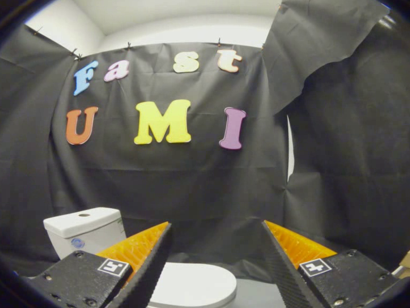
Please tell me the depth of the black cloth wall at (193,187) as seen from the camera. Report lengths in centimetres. 114.5 cm.
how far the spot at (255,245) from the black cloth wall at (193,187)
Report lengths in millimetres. That's roughly 671 mm.
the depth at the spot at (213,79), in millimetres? Around 1173 mm.
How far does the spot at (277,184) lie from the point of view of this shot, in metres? About 0.982 m from the camera.
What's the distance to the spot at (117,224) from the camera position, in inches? About 25.4 in.
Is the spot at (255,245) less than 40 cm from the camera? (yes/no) No
